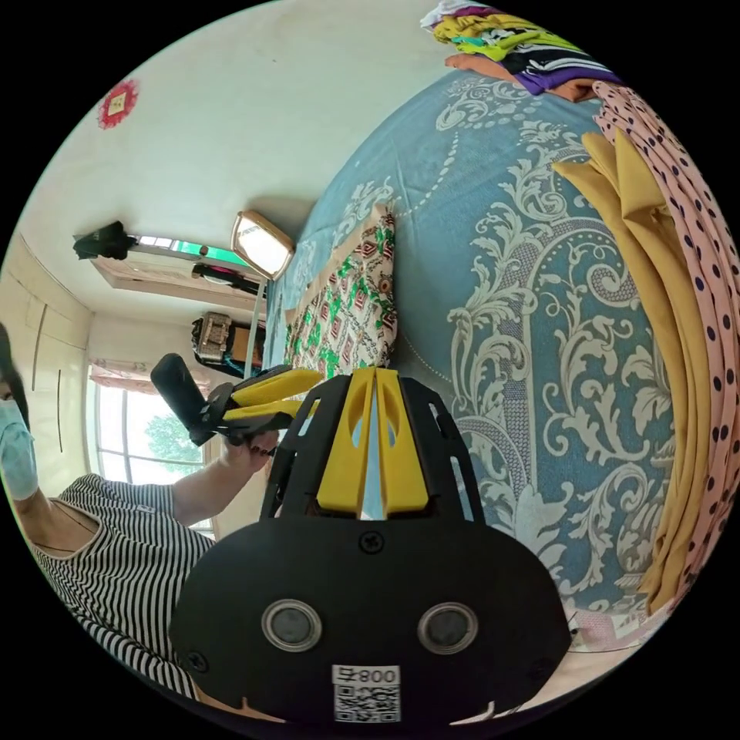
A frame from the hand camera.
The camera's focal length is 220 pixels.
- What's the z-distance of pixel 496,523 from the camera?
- around 0.147 m
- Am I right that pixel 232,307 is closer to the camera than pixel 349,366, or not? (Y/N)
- N
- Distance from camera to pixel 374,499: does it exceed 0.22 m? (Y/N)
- Y
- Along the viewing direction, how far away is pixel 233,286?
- around 1.386 m
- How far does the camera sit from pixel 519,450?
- around 0.151 m
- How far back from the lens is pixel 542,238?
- around 0.144 m
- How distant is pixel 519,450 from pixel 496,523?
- around 0.070 m
